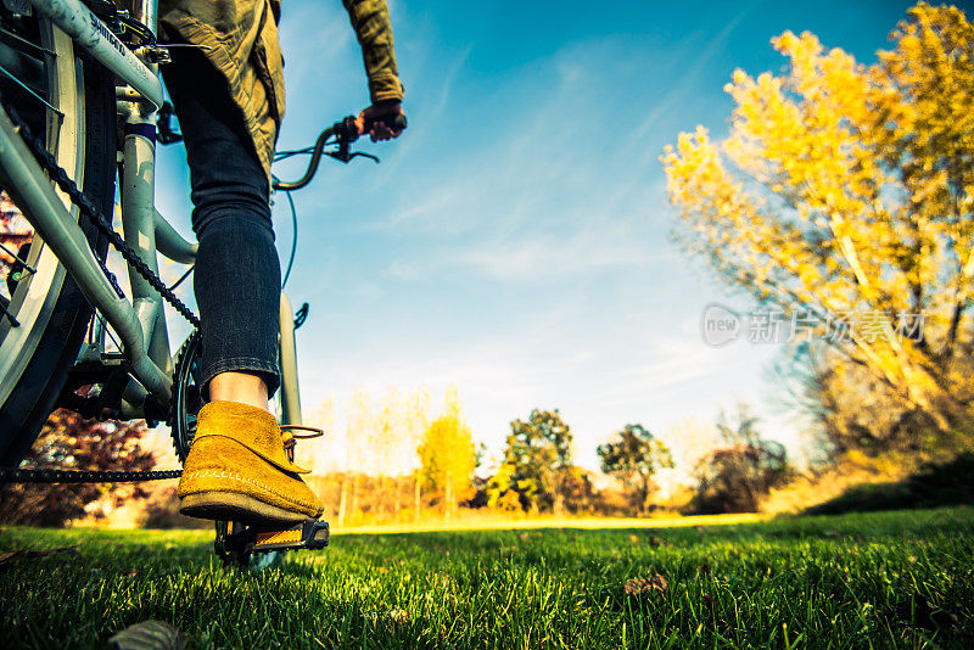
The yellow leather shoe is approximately 118 mm in width.
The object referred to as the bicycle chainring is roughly 188 mm long.
